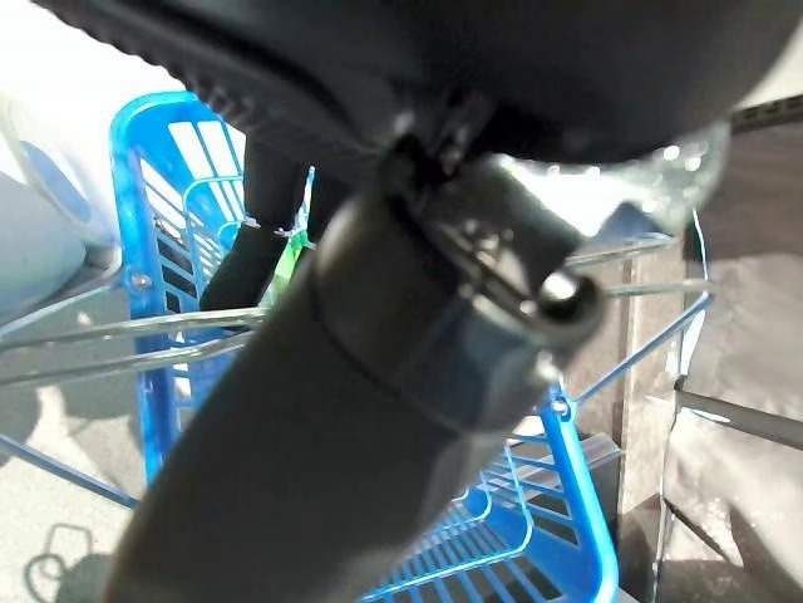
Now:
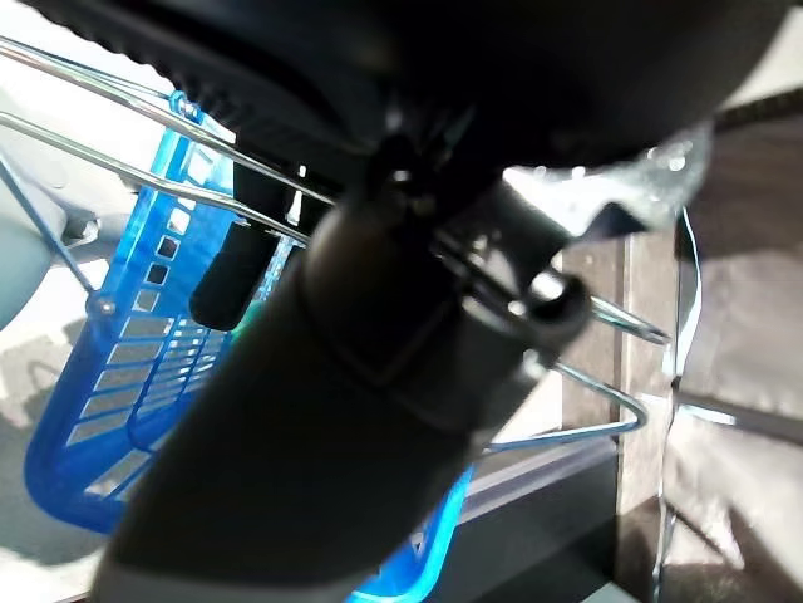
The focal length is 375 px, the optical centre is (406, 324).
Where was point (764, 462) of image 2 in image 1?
[766, 464]
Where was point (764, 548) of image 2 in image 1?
[764, 547]
